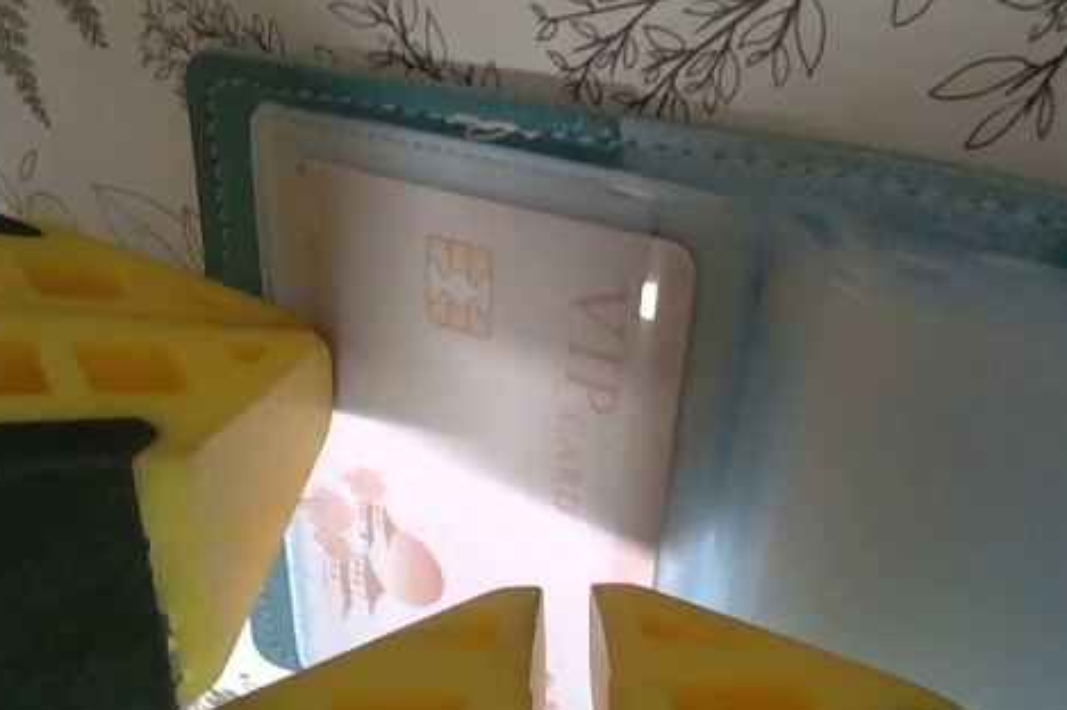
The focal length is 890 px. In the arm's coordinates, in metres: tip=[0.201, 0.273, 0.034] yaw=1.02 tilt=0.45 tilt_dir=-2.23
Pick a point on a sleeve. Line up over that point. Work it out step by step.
Sleeve: pixel (506, 356)
Where the gripper would land: (621, 539)
Error right in the picture ≈ -0.014 m
Error up in the picture ≈ 0.022 m
Picture right, in the arm's axes = (cos(yaw), sin(yaw)) = (cos(1.02), sin(1.02)) = (0.523, 0.852)
Picture up, in the arm's axes = (-sin(yaw), cos(yaw)) = (-0.852, 0.523)
Move = error right × picture right + error up × picture up = -0.014 × (0.523, 0.852) + 0.022 × (-0.852, 0.523) = (-0.026, 0.000) m
Goal = tip + move = (0.201, 0.273) + (-0.026, 0.000) = (0.175, 0.273) m
Distance to move = √((-0.026)² + 0.000²) = 0.026 m
Lined up to begin with (within 0.02 m)? 0.026 ≥ 0.02, so no
